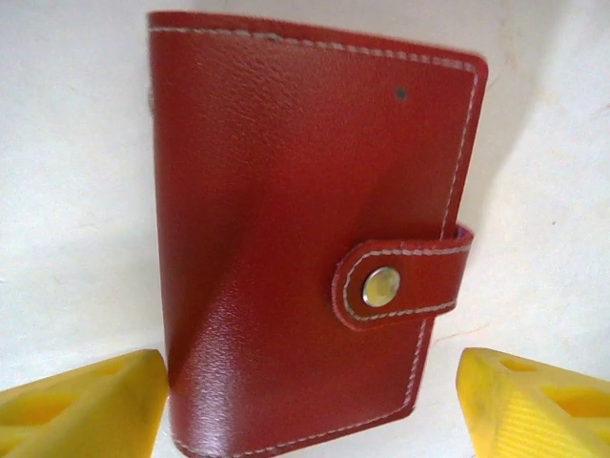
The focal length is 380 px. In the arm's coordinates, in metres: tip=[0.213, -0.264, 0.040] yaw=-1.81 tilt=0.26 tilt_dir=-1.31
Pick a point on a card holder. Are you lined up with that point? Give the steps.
Card holder: at (315, 145)
Spot straight below the gripper: (311, 368)
Gap right in the image ≈ 0.001 m
Gap up in the image ≈ 0.055 m
Image right, in the arm's axes = (cos(yaw), sin(yaw)) = (cos(-1.81), sin(-1.81)) = (-0.237, -0.972)
Image up, in the arm's axes = (-sin(yaw), cos(yaw)) = (0.972, -0.237)
Move = gap right * image right + gap up * image up = 0.001 * (-0.237, -0.972) + 0.055 * (0.972, -0.237) = (0.053, -0.014) m
New position = tip + move = (0.213, -0.264) + (0.053, -0.014) = (0.266, -0.278) m
Length of the move = sqrt(0.053^2 + (-0.014)^2) = 0.055 m
Lined up (within 0.02 m)? 0.055 >= 0.02, so no
